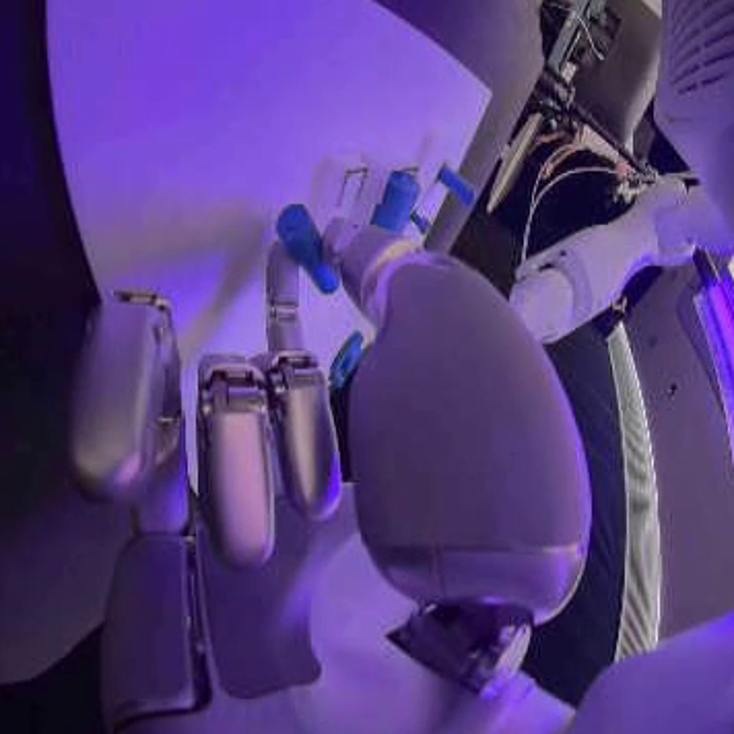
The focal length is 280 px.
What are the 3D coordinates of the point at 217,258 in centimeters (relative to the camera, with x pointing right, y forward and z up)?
(-6.4, 10.4, 3.6)

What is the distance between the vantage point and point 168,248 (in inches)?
3.14

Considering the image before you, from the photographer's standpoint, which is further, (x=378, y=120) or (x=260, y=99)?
(x=378, y=120)

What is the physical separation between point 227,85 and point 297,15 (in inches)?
1.31

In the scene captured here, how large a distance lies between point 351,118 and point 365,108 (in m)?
0.012

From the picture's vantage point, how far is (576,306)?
13.99 inches

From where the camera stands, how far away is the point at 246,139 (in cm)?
8.0

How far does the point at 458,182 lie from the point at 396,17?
164 mm

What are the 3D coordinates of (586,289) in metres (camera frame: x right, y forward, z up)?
(0.335, 0.344, 0.082)

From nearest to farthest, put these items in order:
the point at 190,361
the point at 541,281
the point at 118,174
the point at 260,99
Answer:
1. the point at 118,174
2. the point at 260,99
3. the point at 190,361
4. the point at 541,281

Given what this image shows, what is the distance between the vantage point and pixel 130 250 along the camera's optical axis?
0.067 meters

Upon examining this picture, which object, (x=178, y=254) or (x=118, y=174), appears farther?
(x=178, y=254)

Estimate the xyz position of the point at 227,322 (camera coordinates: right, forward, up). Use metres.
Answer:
(-0.075, 0.137, 0.018)

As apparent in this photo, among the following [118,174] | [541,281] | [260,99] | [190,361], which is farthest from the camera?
[541,281]

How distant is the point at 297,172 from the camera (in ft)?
0.368

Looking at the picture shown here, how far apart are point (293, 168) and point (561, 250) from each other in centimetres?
44.2

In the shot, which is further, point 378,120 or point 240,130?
point 378,120

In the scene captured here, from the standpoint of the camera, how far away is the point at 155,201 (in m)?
0.065

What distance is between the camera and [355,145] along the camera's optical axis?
13.3 cm

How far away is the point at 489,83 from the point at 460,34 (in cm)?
13.8

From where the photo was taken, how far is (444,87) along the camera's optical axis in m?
0.166

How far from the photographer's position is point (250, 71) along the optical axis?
0.064 metres

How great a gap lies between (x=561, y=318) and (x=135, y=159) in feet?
1.568
